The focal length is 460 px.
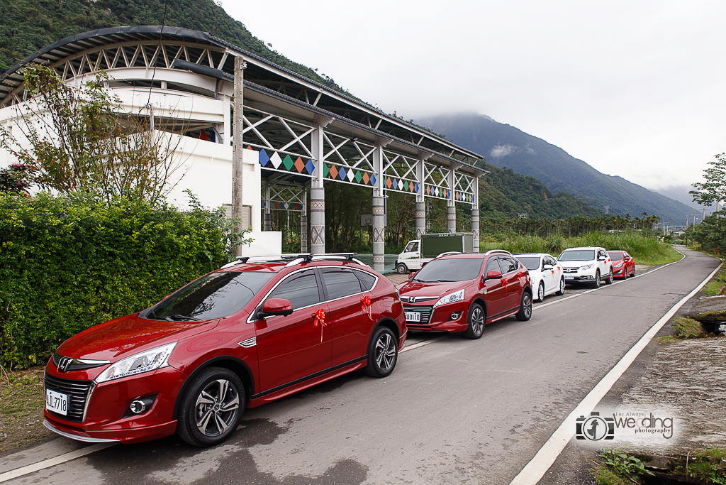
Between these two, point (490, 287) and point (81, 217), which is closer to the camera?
point (81, 217)

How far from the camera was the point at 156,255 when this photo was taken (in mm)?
7930

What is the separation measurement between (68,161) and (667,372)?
11.0 metres

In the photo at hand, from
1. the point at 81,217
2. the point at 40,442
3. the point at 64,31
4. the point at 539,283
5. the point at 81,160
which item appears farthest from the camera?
the point at 64,31

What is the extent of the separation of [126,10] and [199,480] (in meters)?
58.3

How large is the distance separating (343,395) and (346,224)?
107 ft

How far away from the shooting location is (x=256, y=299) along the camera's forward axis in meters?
4.90

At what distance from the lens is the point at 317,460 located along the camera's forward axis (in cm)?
385

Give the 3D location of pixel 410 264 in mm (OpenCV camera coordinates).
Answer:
(2651, 1217, 25266)

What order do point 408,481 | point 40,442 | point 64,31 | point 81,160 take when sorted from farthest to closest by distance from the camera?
1. point 64,31
2. point 81,160
3. point 40,442
4. point 408,481

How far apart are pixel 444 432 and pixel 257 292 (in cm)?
240

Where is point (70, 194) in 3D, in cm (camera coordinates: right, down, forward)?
(-496, -82, 774)

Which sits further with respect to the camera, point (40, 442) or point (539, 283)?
point (539, 283)

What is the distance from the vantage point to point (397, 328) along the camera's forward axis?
21.6 ft

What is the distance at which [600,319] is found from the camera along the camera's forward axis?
35.2 ft

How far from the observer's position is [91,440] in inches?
147

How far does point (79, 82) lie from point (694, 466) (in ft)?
59.8

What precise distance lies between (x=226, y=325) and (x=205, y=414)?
0.83 m

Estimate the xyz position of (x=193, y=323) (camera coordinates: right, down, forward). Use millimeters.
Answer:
(-1684, 805, 4543)

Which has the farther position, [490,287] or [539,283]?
[539,283]

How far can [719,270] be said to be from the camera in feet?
84.6

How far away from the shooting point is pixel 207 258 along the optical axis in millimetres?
9000

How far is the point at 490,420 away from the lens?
4.68 m
